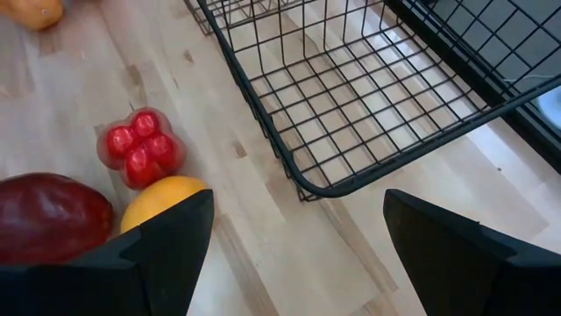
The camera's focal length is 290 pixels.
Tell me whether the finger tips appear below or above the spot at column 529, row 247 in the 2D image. above
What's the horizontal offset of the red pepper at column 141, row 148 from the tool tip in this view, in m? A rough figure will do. 0.12 m to the left
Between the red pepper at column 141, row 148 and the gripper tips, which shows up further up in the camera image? the red pepper at column 141, row 148
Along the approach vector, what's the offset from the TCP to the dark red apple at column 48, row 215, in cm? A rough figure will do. about 8 cm
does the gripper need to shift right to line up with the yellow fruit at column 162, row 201 no
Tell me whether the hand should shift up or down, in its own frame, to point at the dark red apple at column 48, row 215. down
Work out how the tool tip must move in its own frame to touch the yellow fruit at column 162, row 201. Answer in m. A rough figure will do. 0.10 m to the left, 0.05 m down, 0.10 m forward
